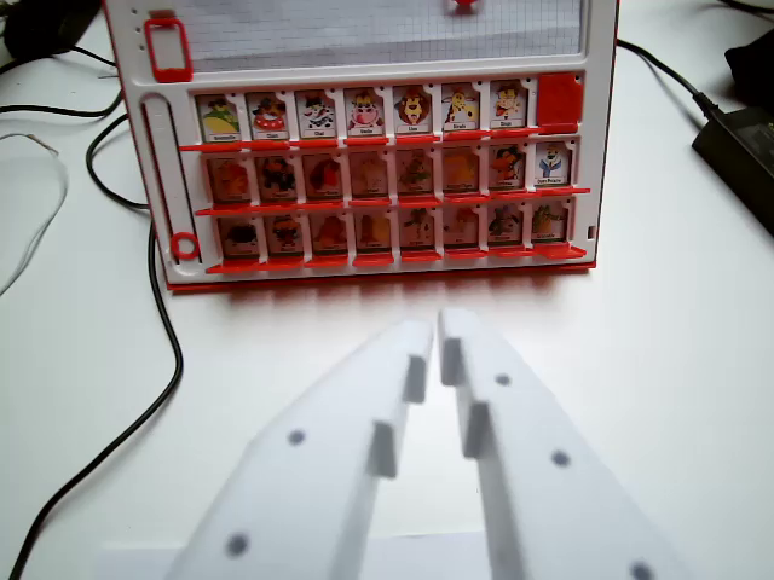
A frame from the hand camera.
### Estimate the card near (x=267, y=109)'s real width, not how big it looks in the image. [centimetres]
2.3 cm

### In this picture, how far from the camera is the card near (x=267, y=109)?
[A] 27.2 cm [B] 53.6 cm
A

